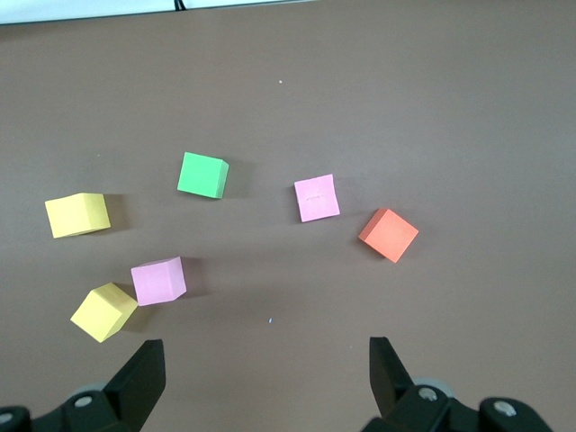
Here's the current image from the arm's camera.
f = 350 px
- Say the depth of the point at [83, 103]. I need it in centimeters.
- 59.7 centimeters
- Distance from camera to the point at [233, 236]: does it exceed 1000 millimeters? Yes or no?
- No
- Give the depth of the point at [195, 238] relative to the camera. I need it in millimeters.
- 600 millimeters
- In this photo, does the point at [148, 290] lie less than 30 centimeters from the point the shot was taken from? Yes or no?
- No
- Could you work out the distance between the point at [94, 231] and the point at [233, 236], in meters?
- 0.245 meters
